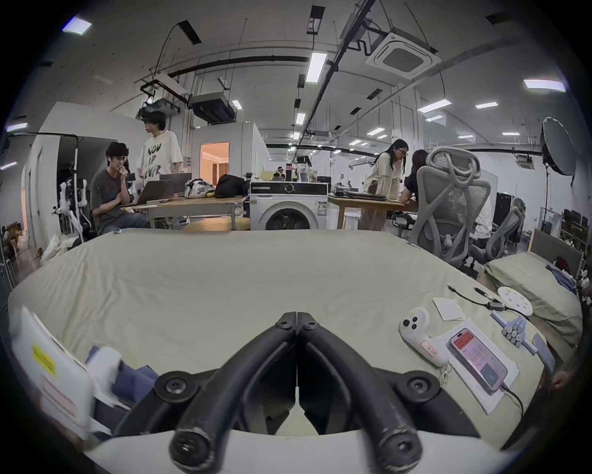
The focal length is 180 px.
Judging by depth only, is the surface at 384,169 nearer to the viewer than the surface at 254,333? Reply YES or NO.
Answer:
NO
Looking at this photo, what's the depth of the surface at 378,135, in cm? No need to be exact. Number only.
Answer:
619
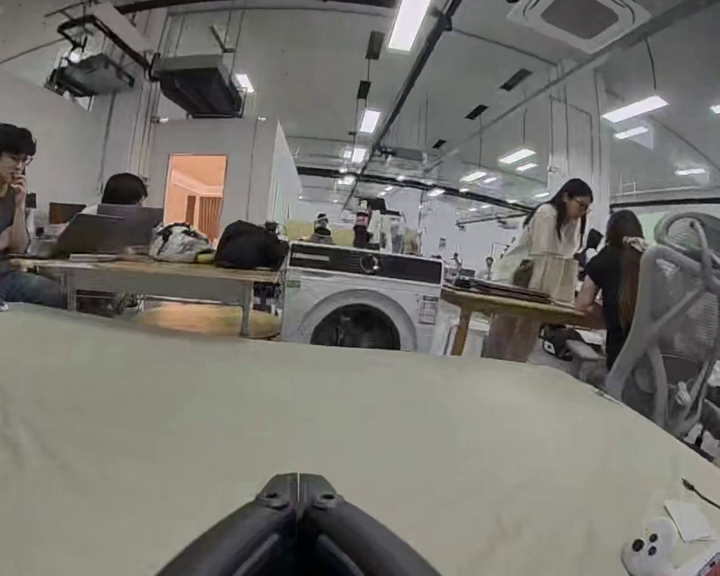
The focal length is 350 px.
Judging by depth only, is the surface at 207,513 nearer to the viewer than the surface at 68,558? Reply YES or NO.
Answer:
NO
Looking at this photo, what's the depth of the surface at 130,533, in cm? No need to be exact. Number only.
Answer:
20
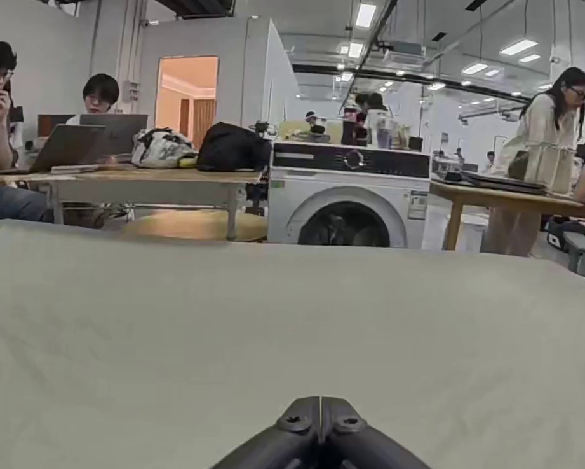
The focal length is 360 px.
Judging by depth only, is the surface at 538,83 nearer to the viewer than the surface at 307,299? Reply YES or NO.
Answer:
NO
Looking at this photo, what's the depth of the surface at 530,77, in cm? No need to be exact. Number only.
Answer:
609
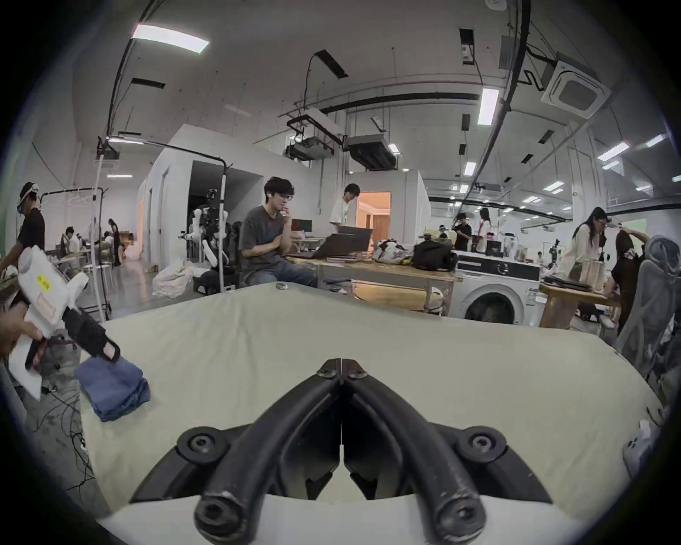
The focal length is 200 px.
Judging by depth only, is the surface at 182,222 nearer to the viewer than the surface at 508,297? Reply YES or NO.
Answer:
NO
Looking at this photo, what's the depth of the surface at 463,292, in cm? No need to be exact. Number only.
Answer:
106
